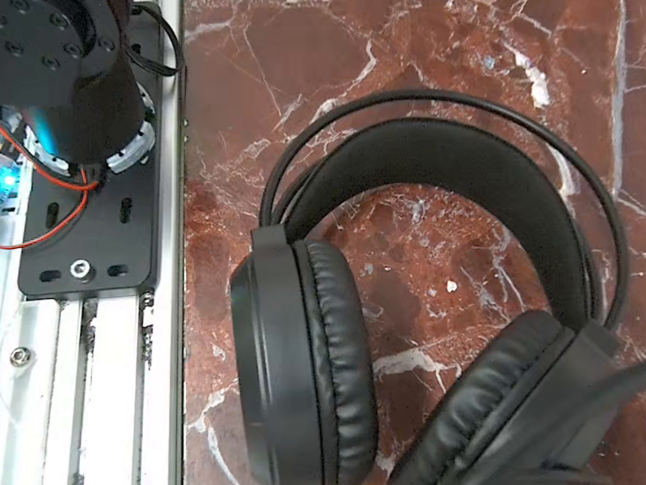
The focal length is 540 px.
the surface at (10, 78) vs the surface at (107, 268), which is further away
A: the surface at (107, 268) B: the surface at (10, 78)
A
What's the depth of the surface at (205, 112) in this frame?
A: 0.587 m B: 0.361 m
B
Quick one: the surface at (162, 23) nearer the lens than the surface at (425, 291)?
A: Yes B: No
B
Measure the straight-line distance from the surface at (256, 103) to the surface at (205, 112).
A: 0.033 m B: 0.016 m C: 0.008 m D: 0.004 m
A
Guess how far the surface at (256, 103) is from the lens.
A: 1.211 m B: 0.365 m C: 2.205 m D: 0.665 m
B
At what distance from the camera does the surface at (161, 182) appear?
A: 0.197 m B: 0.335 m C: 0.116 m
B
